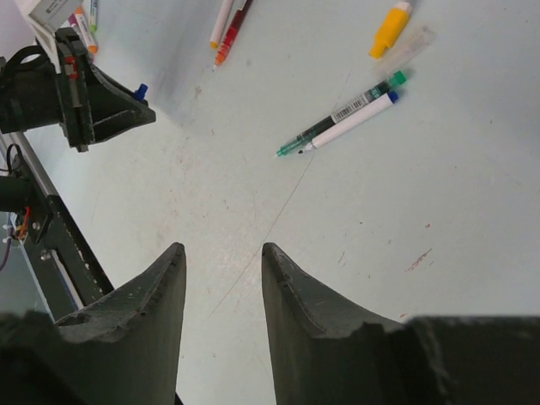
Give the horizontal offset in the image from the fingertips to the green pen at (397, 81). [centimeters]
12.7 cm to the right
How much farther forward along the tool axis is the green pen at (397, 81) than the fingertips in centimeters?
~16.1 cm
